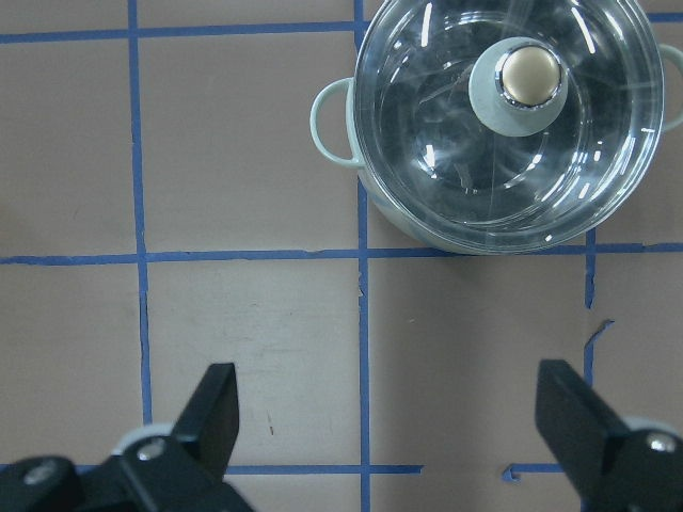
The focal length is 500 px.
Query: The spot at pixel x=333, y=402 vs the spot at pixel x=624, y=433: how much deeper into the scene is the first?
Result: Looks like 438 mm.
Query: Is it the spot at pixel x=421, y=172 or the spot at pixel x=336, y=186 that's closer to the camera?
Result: The spot at pixel x=421, y=172 is in front.
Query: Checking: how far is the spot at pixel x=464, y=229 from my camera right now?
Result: I'd say 399 mm.
